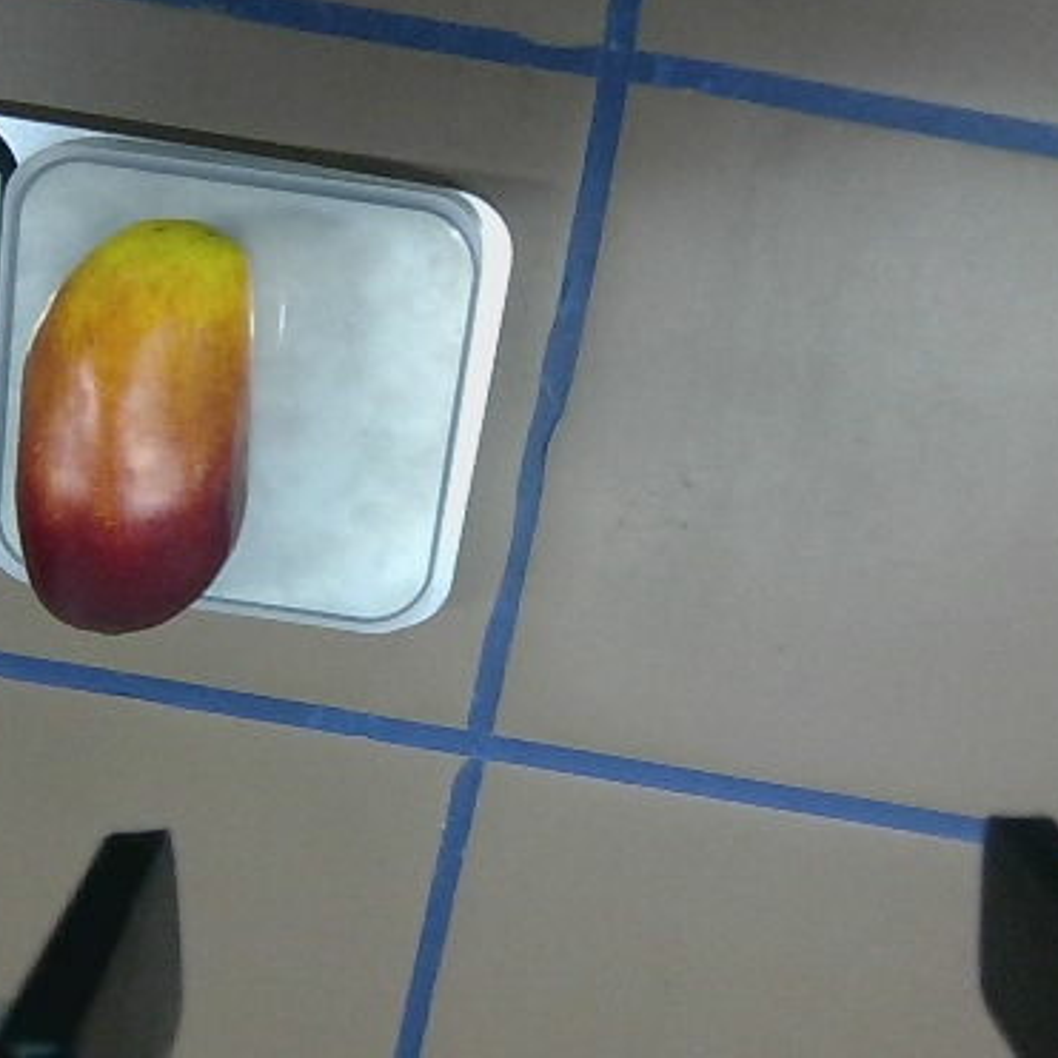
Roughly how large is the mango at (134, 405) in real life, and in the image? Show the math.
Physical size ≈ 12.0 cm
Opposite edges: (123, 632), (144, 222)
Apparent size = √((144 - 123)² + (632 - 222)²) = 411 px
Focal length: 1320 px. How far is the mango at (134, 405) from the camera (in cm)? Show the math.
Distance = focal length × physical size / apparent size = 1320 × 12.0 / 411 = 38.5 cm
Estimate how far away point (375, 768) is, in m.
0.48
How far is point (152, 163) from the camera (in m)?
0.40
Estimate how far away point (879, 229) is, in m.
0.43
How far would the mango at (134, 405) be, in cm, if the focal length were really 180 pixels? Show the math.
Distance = focal length × physical size / apparent size = 180 × 12.0 / 411 = 5.3 cm
